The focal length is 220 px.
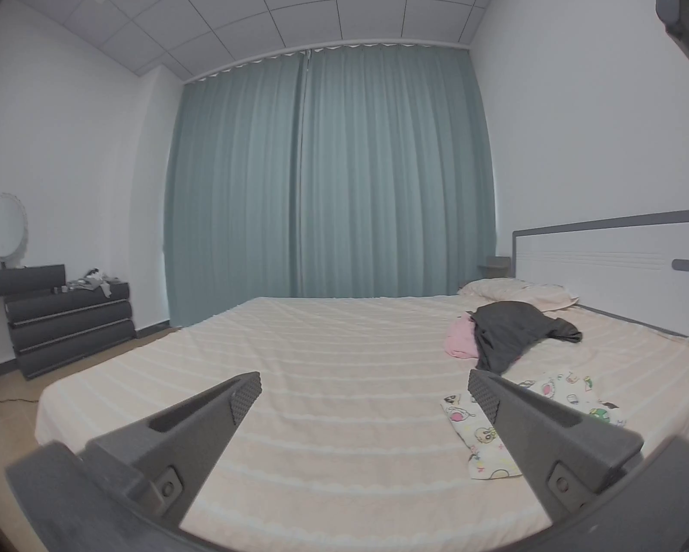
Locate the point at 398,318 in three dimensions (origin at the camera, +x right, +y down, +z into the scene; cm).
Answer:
(25.4, 20.4, 102.7)

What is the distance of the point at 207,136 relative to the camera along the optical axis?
1862 millimetres

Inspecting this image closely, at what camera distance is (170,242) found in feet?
6.465

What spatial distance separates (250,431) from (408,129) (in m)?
2.156

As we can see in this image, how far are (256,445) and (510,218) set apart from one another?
78.23 inches

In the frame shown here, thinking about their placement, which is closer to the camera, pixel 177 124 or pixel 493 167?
pixel 493 167

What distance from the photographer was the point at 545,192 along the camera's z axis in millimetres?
1021

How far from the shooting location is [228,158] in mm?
1846

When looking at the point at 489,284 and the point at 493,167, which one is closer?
the point at 489,284

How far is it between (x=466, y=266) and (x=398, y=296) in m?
0.672

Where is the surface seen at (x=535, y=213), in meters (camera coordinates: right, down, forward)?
(1.267, -0.407, 1.143)

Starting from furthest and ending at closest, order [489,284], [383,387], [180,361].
1. [489,284]
2. [180,361]
3. [383,387]

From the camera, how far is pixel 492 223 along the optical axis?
5.526 feet

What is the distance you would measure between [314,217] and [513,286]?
1.531 metres

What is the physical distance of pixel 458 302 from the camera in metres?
1.223

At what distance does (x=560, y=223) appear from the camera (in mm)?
918

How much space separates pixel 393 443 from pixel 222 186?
7.419 feet

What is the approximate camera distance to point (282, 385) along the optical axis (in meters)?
0.522

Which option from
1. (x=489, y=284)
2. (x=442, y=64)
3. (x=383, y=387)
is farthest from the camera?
(x=442, y=64)

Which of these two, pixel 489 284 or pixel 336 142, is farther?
pixel 336 142

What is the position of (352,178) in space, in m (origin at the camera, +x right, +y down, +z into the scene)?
(0.060, -0.806, 1.748)

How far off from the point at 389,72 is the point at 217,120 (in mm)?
1798

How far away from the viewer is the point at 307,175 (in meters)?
1.784
